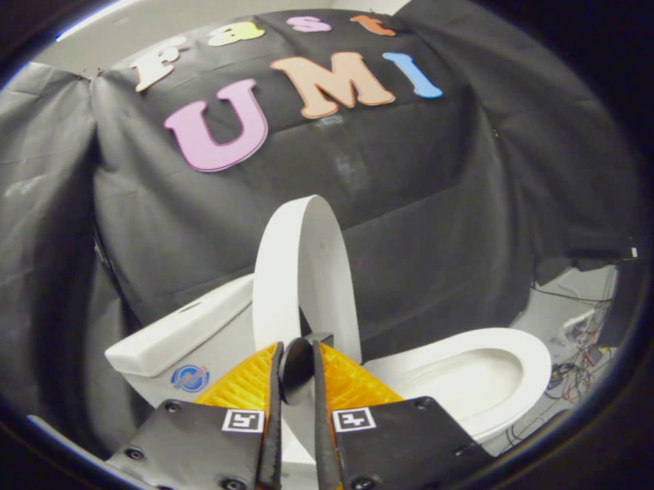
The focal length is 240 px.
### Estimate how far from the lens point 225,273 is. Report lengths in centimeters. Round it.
59

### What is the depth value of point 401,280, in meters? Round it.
0.69

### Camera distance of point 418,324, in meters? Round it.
0.71

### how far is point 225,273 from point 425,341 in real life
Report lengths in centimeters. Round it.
70

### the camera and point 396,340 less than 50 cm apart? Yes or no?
No.

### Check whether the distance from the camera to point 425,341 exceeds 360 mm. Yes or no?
Yes.

